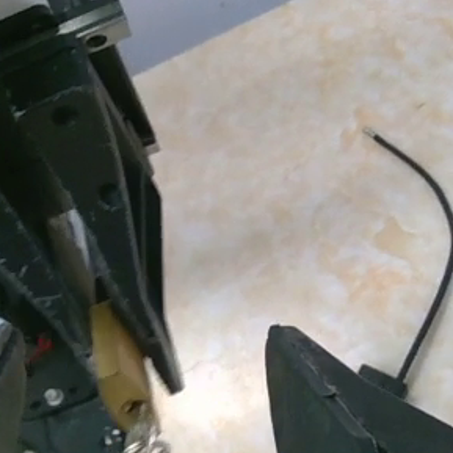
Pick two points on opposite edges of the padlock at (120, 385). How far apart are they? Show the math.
Actual span ≈ 1.6 cm
Edges: (100, 392), (148, 377)
Span in pixels = √((148 - 100)² + (392 - 377)²) = 50 px
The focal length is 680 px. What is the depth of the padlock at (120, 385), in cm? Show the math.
Distance = focal length × actual span / span in pixels = 680 × 1.6 / 50 = 21.8 cm
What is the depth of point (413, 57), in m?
0.615
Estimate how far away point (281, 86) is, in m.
0.659
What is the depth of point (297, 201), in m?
0.580
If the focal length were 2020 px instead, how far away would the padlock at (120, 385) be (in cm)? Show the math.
Distance = focal length × actual span / span in pixels = 2020 × 1.6 / 50 = 64.6 cm
